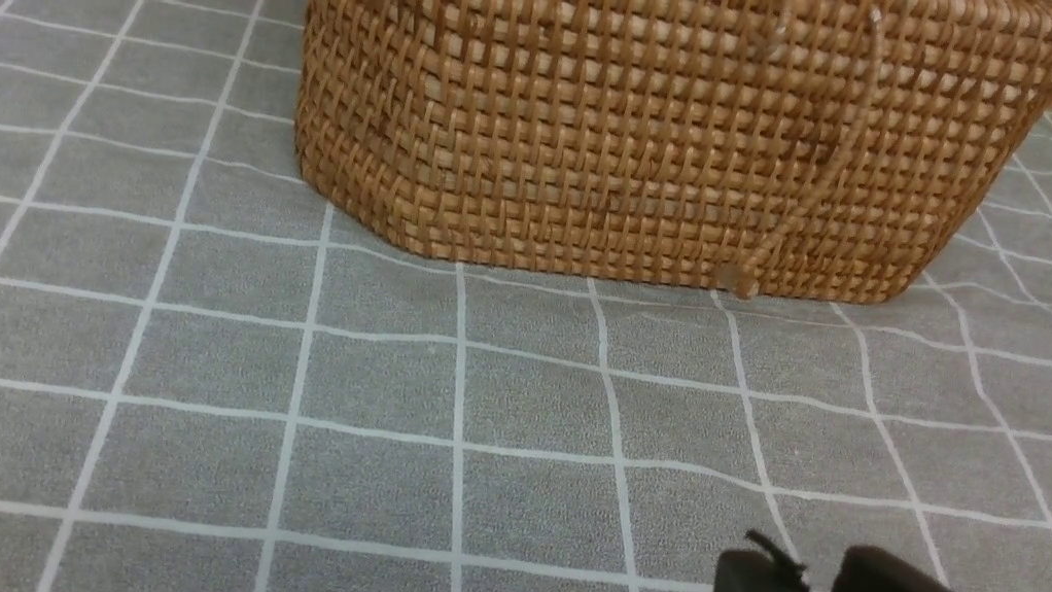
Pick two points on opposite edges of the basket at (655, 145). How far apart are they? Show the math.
Real span ≈ 25.0 cm
Edges: (295, 151), (1014, 151)
Span in pixels = 1014 - 295 = 719 px
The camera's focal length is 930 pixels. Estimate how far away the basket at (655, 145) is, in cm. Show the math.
Depth = focal length * real span / span in pixels = 930 * 25.0 / 719 = 32.3 cm
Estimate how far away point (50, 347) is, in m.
0.271
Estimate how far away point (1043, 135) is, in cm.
52.0
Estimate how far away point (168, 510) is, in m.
0.241
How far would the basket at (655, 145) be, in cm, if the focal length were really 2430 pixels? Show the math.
Depth = focal length * real span / span in pixels = 2430 * 25.0 / 719 = 84.5 cm
